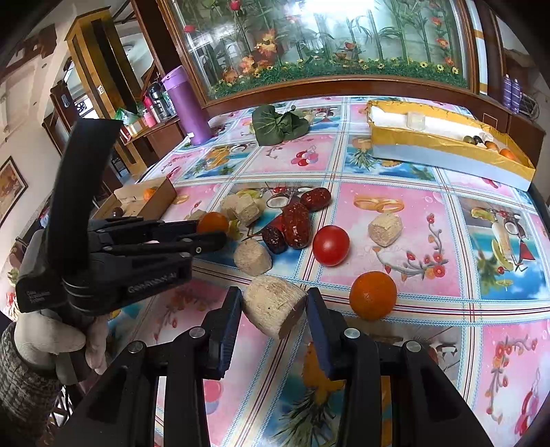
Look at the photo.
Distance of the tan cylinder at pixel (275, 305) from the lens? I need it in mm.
It's 102 millimeters away.

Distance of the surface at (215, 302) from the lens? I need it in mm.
It's 172 millimeters away.

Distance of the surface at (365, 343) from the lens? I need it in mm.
It's 67 millimeters away.

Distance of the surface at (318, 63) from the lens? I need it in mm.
It's 889 millimeters away.

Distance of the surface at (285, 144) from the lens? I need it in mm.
It's 336 millimeters away.

